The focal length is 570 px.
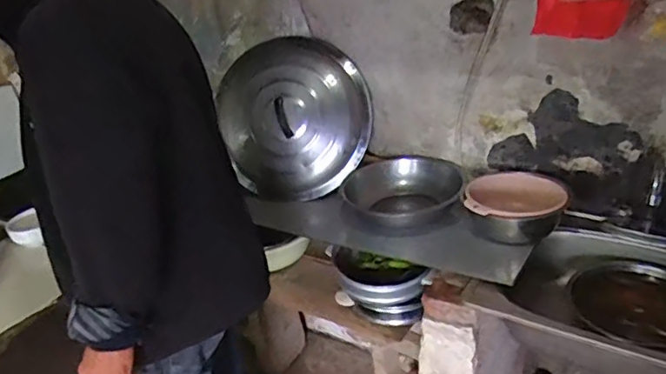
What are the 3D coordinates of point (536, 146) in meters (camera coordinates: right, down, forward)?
(0.466, -0.092, 1.294)

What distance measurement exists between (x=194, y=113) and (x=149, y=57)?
4.83 inches

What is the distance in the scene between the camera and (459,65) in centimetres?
131.1

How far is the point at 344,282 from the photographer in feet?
4.43

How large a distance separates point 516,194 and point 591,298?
0.945 ft

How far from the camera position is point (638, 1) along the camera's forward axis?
905mm

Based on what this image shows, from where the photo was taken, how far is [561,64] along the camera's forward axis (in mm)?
1185

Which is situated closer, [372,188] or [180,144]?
[180,144]

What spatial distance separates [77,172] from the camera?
2.737 feet

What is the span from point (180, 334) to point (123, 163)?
34.1 cm

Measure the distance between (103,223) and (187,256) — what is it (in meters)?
0.15

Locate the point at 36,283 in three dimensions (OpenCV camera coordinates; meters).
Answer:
(-0.671, 0.217, 1.279)

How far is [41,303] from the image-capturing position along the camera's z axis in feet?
3.99

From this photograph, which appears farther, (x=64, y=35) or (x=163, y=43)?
(x=163, y=43)

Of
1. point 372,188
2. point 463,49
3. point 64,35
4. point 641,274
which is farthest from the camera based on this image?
point 372,188

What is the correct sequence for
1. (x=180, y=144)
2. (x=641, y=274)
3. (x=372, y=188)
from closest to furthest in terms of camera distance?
(x=180, y=144)
(x=641, y=274)
(x=372, y=188)

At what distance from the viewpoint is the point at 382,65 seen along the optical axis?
142.4 cm

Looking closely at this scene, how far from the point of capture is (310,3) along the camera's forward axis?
4.822ft

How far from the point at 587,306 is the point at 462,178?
458 millimetres

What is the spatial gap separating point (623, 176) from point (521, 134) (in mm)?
232

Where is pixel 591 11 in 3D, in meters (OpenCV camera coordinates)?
(0.461, -0.312, 1.009)

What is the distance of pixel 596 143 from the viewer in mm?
1211

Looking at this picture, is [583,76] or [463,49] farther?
[463,49]
